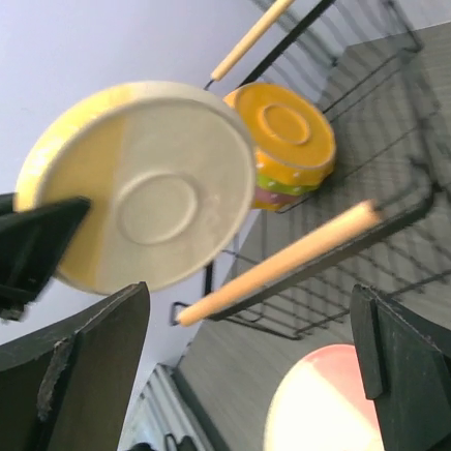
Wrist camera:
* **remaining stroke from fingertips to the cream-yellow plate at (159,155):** 16.8 cm.
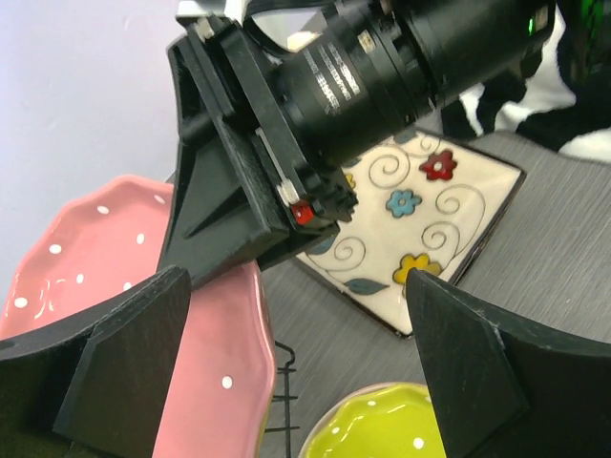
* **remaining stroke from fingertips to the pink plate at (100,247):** 5.3 cm.
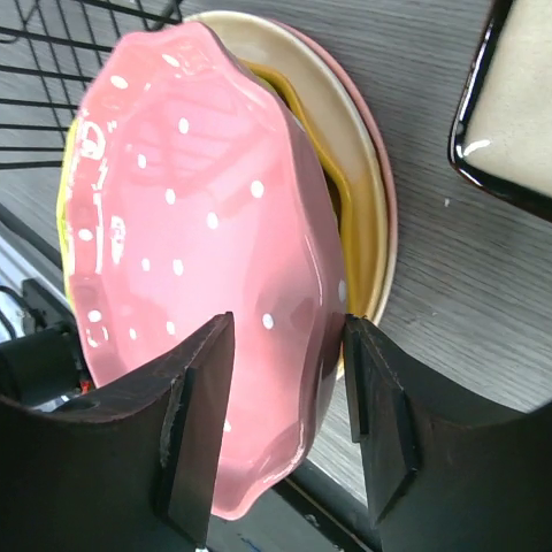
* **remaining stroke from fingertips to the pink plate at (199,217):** 5.1 cm.
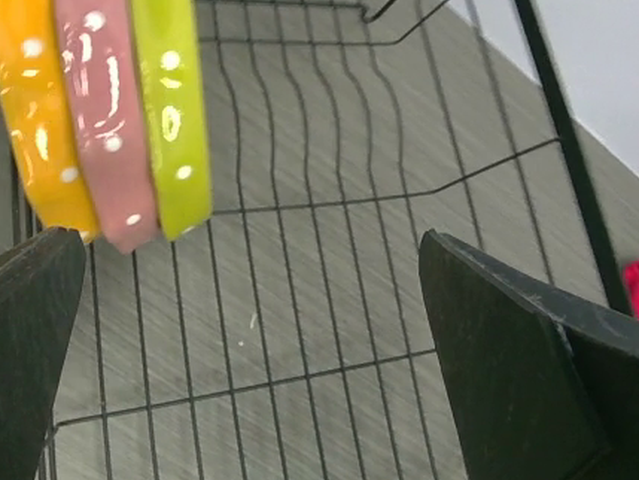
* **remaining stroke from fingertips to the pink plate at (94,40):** 9.8 cm.
